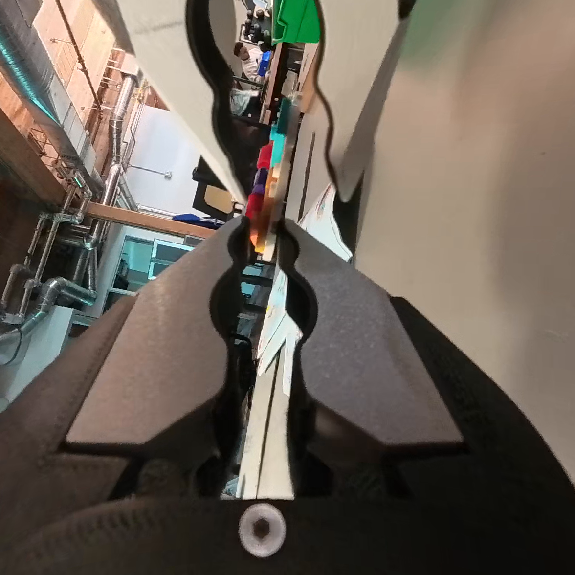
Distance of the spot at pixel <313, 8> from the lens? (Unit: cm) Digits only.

37.9

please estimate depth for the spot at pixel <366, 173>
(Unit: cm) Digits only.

33.3

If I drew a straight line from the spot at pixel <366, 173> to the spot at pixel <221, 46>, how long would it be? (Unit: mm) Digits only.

220

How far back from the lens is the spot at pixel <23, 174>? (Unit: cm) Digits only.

392.5

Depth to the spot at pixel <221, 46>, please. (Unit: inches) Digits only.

5.2

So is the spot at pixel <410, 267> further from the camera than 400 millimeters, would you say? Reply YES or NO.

NO

